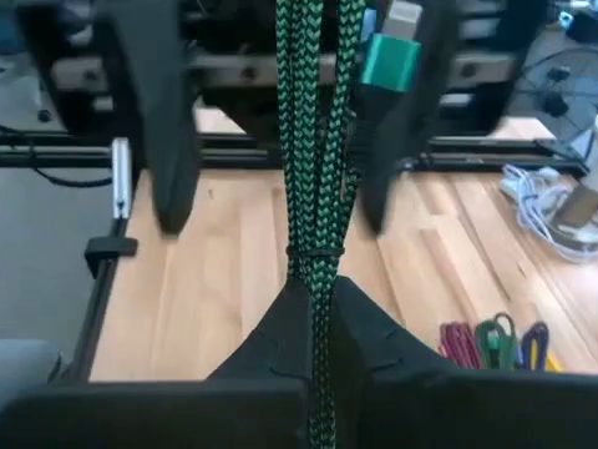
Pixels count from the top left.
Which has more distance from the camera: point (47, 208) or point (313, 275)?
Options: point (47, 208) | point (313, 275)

point (47, 208)

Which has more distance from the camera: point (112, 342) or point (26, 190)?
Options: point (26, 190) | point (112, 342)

point (26, 190)

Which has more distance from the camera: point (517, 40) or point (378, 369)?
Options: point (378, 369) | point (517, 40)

point (517, 40)

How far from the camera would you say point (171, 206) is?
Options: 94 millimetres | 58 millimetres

94 millimetres

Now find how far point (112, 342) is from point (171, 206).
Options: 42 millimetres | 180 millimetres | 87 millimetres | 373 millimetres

373 millimetres

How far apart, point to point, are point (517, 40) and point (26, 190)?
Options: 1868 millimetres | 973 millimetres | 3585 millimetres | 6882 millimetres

1868 millimetres

